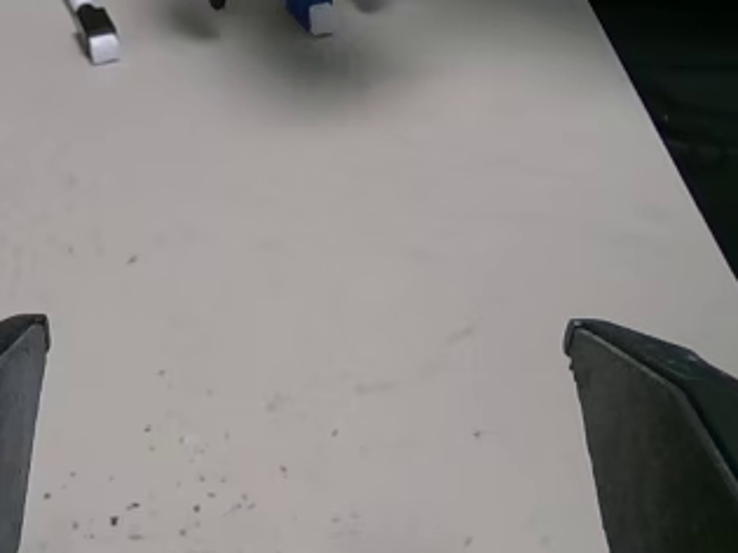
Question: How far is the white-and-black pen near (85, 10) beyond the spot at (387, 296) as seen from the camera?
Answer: 113 mm

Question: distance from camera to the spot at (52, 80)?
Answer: 331 mm

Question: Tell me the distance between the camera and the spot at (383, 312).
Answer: 240 mm

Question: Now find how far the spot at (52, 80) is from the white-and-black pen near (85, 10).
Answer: 44 mm

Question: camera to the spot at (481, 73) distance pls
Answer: 344 mm

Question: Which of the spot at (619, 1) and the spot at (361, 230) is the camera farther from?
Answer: the spot at (619, 1)

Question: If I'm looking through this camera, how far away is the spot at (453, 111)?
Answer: 322 mm

